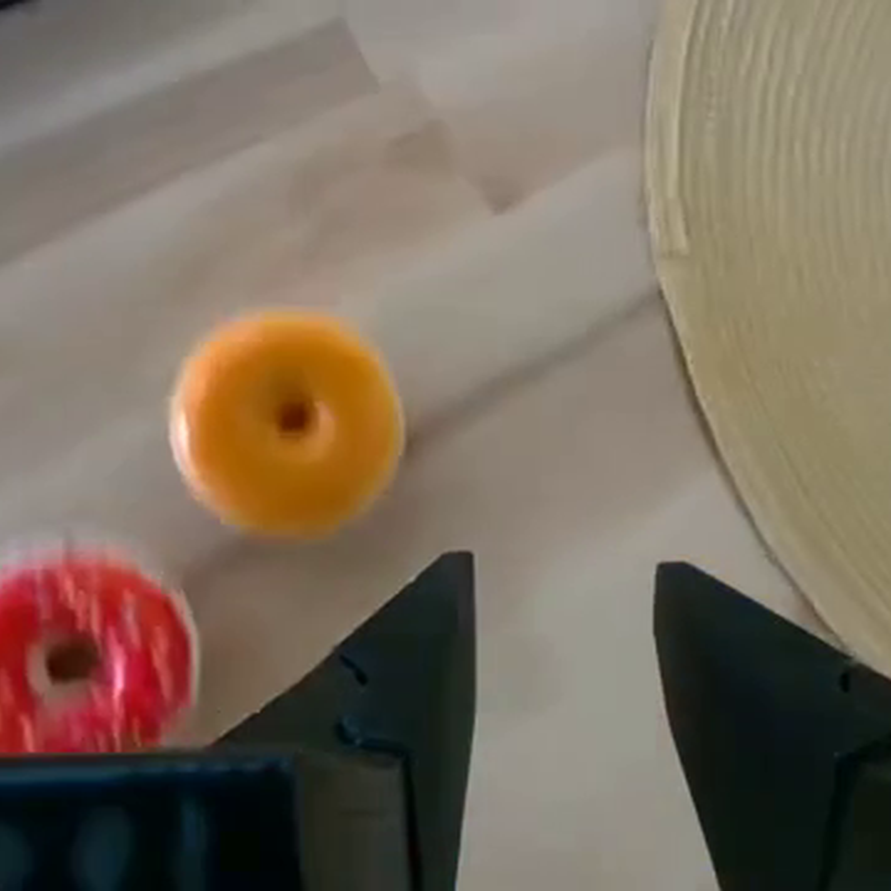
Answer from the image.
Robot: what's my move to the red mini donut at pixel (x=65, y=649) in my own frame, on all axes?
Answer: 9.5 cm to the left, 3.3 cm down, 3.5 cm forward
